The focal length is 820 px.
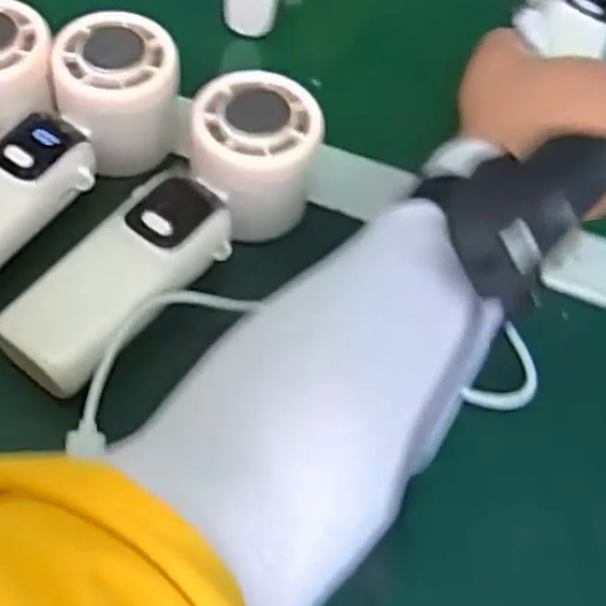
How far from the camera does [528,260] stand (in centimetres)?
28.5

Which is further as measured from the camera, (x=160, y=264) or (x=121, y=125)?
(x=121, y=125)

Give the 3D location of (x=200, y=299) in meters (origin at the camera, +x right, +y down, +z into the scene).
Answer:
(-0.042, -0.001, 0.328)

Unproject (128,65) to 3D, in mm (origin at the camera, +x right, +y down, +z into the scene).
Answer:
(-77, -104, 357)

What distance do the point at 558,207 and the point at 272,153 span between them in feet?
0.38

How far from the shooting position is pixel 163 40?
37.2 cm

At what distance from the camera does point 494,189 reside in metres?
0.31

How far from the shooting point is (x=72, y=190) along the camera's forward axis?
0.35 meters

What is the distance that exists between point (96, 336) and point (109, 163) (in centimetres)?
10.9

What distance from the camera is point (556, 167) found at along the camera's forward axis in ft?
1.01

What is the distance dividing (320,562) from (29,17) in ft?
0.90

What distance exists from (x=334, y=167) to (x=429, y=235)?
0.381ft

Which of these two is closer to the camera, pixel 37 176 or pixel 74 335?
pixel 74 335

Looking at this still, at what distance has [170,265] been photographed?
12.69 inches

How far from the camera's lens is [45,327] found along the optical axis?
30.6cm

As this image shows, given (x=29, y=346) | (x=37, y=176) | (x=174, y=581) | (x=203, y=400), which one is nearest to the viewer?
(x=174, y=581)

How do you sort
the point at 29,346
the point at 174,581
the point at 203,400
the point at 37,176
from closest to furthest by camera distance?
the point at 174,581 → the point at 203,400 → the point at 29,346 → the point at 37,176

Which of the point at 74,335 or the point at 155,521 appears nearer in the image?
the point at 155,521

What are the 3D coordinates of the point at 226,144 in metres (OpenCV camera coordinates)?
(-0.033, -0.066, 0.345)

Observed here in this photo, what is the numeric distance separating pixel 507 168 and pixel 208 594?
0.20 metres

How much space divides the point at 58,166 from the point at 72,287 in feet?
0.20

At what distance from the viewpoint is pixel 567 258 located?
0.41 meters

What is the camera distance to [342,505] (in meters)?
0.23
